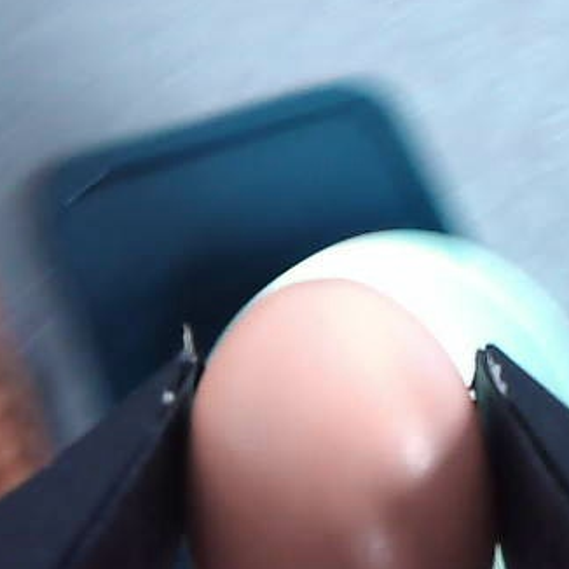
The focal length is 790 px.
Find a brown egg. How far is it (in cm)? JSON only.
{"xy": [341, 477], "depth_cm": 9.5}
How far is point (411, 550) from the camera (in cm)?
9.5
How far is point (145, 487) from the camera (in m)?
0.094
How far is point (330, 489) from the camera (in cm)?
9.5
